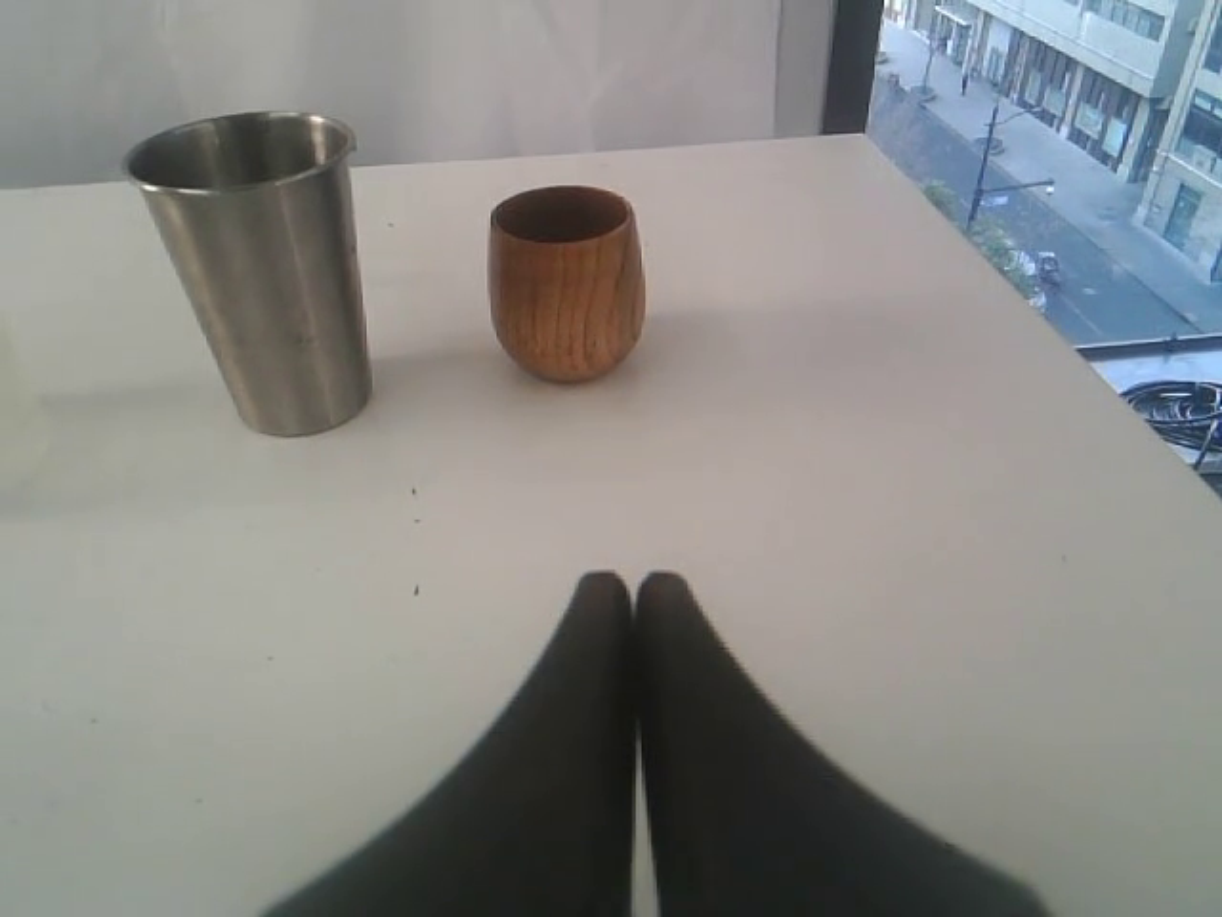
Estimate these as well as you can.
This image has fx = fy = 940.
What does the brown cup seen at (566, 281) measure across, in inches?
Roughly 2.9in.
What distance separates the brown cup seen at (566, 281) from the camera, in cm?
Approximately 43.5cm.
